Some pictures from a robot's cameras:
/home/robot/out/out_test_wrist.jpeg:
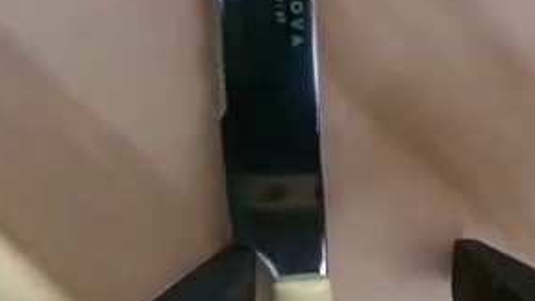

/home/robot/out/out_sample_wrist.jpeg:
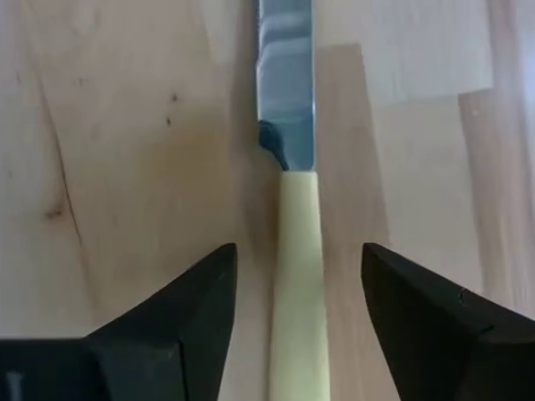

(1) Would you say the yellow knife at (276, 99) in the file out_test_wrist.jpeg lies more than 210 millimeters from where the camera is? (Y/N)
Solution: N
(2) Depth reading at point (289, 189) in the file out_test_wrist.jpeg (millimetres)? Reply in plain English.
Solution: Close to 98 millimeters.
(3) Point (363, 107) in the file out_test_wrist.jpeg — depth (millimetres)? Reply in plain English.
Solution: About 99 millimeters.
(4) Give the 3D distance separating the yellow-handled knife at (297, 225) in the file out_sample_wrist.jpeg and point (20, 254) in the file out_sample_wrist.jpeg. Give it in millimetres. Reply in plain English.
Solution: 75 millimeters or so.
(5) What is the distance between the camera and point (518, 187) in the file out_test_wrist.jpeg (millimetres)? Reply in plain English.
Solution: About 103 millimeters from the camera.
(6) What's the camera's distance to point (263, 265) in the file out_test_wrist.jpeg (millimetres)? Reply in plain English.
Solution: It's about 101 millimeters away.
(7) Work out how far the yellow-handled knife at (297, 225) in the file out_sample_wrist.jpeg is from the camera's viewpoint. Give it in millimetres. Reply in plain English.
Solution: Looks like 104 millimeters.
